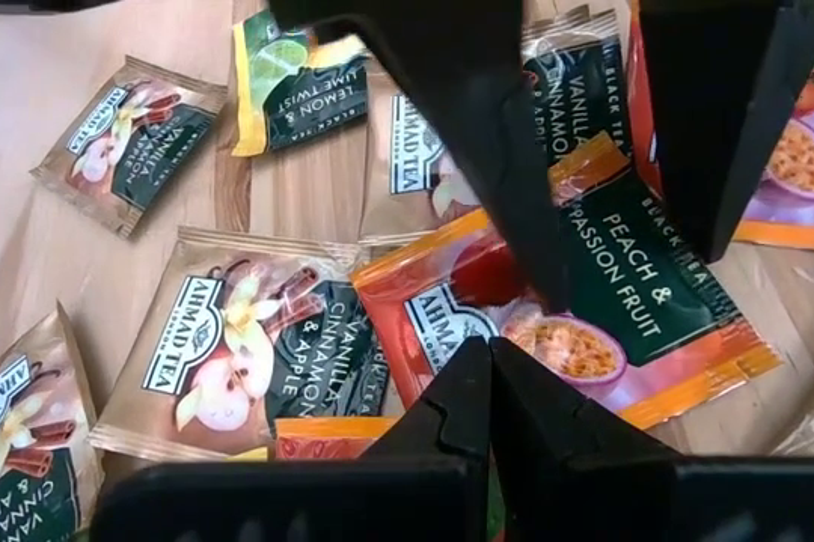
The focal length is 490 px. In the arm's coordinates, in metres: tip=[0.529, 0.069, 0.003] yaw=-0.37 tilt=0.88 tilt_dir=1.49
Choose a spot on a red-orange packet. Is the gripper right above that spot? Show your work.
Red-orange packet: pixel (454, 307)
Going straight down, the gripper lands at: (499, 359)
Gap right in the picture ≈ -0.010 m
Gap up in the picture ≈ 0.013 m
Picture right, in the arm's axes = (cos(yaw), sin(yaw)) = (cos(-0.37), sin(-0.37)) = (0.932, -0.362)
Picture up, in the arm's axes = (-sin(yaw), cos(yaw)) = (0.362, 0.932)
Move = gap right * picture right + gap up * picture up = -0.010 * (0.932, -0.362) + 0.013 * (0.362, 0.932) = (-0.005, 0.016) m
Target = tip + move = (0.529, 0.069) + (-0.005, 0.016) = (0.524, 0.085) m
Distance to move = sqrt((-0.005)^2 + 0.016^2) = 0.017 m
Lined up (within 0.02 m)? 0.017 < 0.02, so yes
